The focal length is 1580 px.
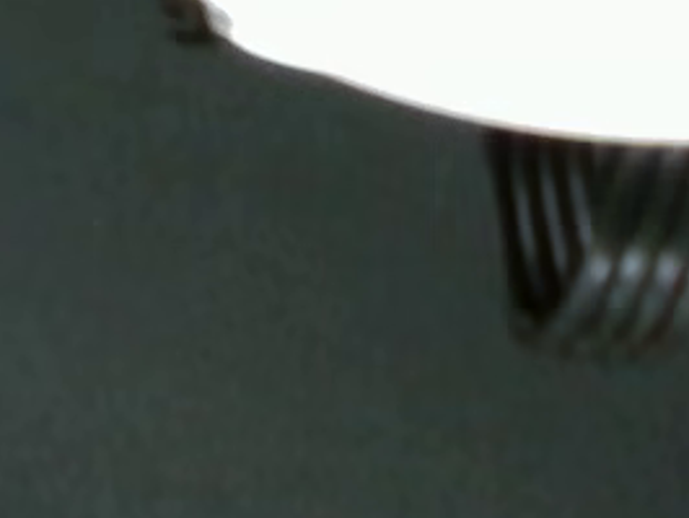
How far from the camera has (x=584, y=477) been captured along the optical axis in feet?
0.943

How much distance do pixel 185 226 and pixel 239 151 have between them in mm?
17

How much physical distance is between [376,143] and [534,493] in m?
0.070

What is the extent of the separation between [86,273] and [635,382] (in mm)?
102

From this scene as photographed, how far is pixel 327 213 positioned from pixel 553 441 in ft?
0.190

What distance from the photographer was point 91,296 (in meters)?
0.296

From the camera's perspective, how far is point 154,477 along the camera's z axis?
0.962 feet

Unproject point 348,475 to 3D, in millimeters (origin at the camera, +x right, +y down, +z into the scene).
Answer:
(1, 40, 291)

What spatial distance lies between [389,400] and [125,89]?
76 mm

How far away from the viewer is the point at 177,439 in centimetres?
29.3

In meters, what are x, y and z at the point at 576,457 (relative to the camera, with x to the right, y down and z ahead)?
(0.041, 0.036, 0.288)

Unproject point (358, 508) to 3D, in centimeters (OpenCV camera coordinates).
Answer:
(0.3, 4.6, 29.0)

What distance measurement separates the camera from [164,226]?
295 millimetres

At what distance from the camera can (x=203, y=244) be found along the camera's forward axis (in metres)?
0.295

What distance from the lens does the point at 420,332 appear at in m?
0.291

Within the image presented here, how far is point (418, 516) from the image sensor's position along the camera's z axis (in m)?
0.289

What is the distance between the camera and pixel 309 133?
0.294 metres
